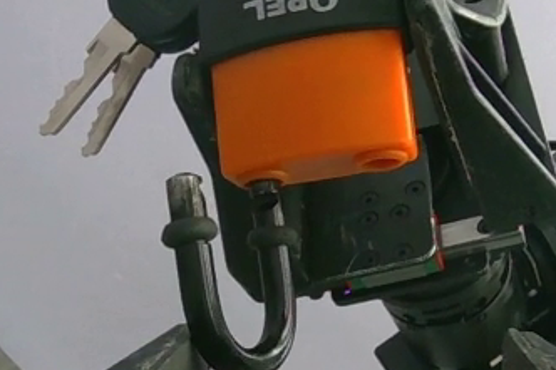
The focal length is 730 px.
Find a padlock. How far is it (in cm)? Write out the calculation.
Location: (303, 52)
Edges: (211, 86), (406, 58)
Size in pixels = √((406 - 211)² + (86 - 58)²) = 197 px
Actual size ≈ 4.2 cm
Depth = focal length · actual size / size in pixels = 730 · 4.2 / 197 = 15.6 cm
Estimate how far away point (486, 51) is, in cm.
21.7
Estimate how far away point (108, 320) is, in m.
0.777
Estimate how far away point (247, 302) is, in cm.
76.9
